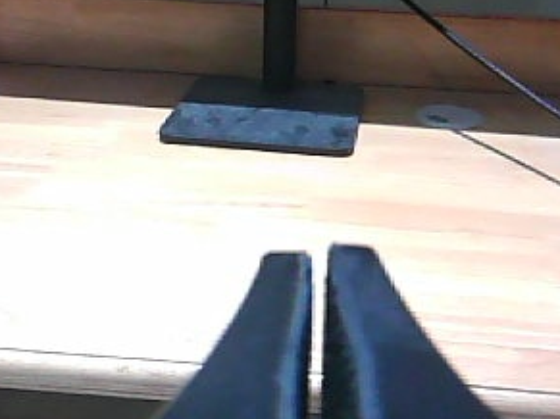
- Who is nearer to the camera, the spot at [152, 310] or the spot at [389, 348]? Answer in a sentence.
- The spot at [389, 348] is in front.
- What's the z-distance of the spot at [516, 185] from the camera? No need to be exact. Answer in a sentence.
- It's roughly 77cm from the lens.
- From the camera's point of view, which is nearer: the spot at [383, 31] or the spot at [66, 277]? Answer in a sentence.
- The spot at [66, 277] is closer.
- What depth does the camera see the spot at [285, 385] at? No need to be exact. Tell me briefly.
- Somewhere near 9cm.
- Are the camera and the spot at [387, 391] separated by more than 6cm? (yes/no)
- yes
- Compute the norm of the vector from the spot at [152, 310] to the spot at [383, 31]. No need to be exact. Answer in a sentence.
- It's about 49cm.
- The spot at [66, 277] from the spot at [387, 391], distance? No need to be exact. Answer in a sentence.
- The distance is about 55cm.
